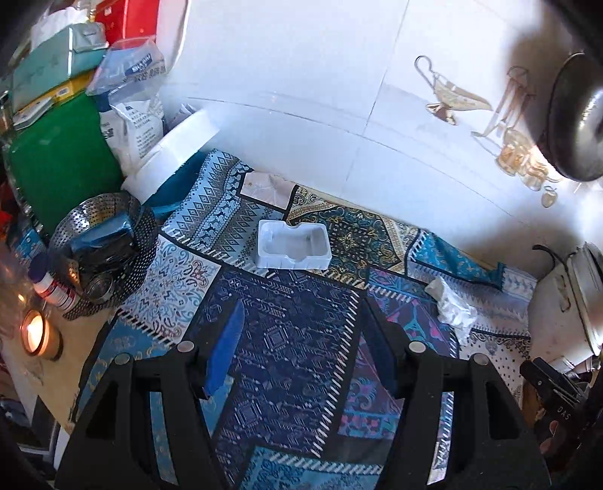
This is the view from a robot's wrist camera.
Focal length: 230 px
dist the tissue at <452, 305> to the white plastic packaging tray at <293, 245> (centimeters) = 29
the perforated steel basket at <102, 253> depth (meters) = 0.23
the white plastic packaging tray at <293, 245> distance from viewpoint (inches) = 14
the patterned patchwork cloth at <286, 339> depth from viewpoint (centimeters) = 28
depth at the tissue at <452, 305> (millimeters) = 316
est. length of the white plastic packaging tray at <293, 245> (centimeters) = 11
